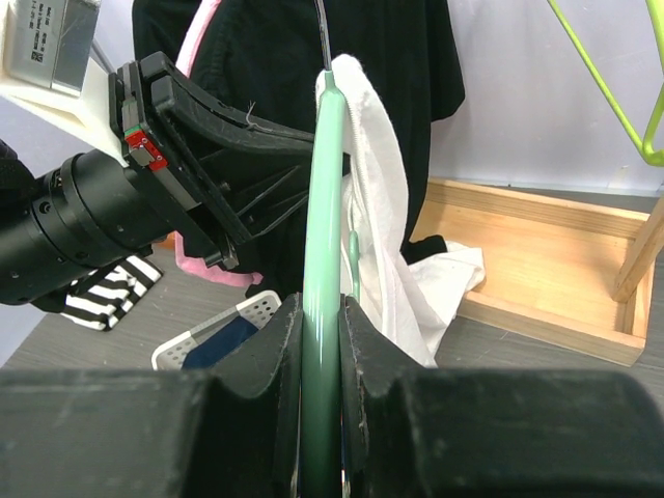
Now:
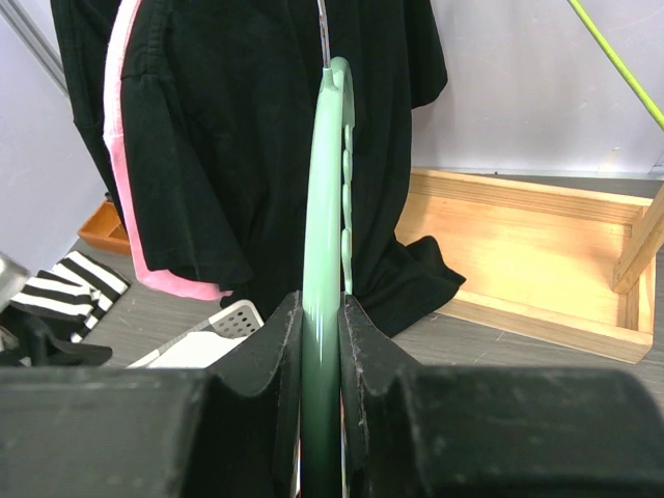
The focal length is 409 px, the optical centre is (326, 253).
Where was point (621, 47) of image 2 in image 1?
[629, 72]
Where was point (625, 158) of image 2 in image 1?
[633, 176]
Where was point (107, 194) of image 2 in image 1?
hidden
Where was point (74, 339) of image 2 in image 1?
[111, 320]
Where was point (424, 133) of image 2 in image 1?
[443, 145]
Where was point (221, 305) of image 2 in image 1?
[246, 295]
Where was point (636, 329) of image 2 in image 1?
[631, 333]
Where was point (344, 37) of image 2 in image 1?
[370, 56]
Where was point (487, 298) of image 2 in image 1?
[492, 299]
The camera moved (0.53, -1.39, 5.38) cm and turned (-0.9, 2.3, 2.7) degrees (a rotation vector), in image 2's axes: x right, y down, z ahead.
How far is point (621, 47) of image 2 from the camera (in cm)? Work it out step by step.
In image 1: (629, 72)
Lens distortion: small
With the camera's turn undone = (629, 72) rotated by (0.9, -2.3, -2.7) degrees = (598, 56)
Shift in x = 598 - 621 = -23 px
Pixels from centre = 598 - 326 = 272 px
Depth = (focal length * move right - pixels from centre * move ahead) / shift = (409 * 0.53 - 272 * 5.38) / (-23) = (216.77 - 1463.36) / (-23) = -1246.59 / (-23) = 54.2 cm
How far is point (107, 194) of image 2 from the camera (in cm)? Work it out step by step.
In image 1: hidden, so can't triangulate
Depth ≈ 84.7 cm
